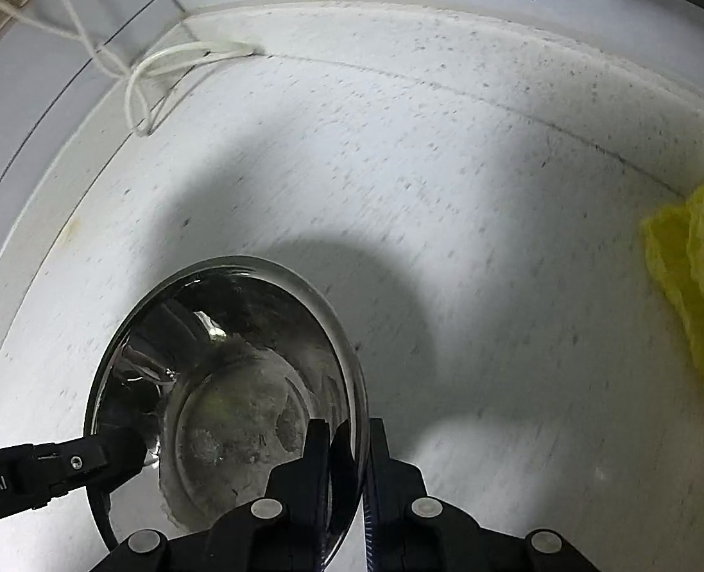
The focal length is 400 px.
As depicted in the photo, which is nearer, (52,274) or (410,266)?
(410,266)

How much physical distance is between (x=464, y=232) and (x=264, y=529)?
13.1cm

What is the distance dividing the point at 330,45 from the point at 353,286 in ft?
0.533

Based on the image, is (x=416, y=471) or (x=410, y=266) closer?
(x=416, y=471)

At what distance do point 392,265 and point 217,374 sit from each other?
8.2 centimetres

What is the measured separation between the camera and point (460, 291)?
0.147m

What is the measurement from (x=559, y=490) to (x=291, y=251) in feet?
0.496

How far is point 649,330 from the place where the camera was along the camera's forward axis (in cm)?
11.3

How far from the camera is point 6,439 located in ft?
0.794

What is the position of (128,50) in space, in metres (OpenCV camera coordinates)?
(-0.201, -0.227, 0.275)

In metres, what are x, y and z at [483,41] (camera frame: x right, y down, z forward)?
(0.057, -0.108, 0.141)

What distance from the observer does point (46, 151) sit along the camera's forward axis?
0.269 m

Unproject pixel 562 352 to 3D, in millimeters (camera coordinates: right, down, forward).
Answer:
(75, 21, 124)

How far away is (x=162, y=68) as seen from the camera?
298mm

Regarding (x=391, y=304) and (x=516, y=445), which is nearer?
(x=516, y=445)

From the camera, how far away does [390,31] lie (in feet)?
0.567

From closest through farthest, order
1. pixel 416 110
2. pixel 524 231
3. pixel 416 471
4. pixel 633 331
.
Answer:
pixel 416 471
pixel 633 331
pixel 524 231
pixel 416 110

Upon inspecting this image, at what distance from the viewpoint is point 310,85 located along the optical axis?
23.6cm

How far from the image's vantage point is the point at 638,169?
0.437 ft

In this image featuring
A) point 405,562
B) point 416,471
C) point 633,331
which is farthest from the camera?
point 633,331

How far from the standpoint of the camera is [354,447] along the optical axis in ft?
0.319

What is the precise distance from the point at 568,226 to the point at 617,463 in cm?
9.1

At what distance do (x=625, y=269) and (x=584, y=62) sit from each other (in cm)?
8.1
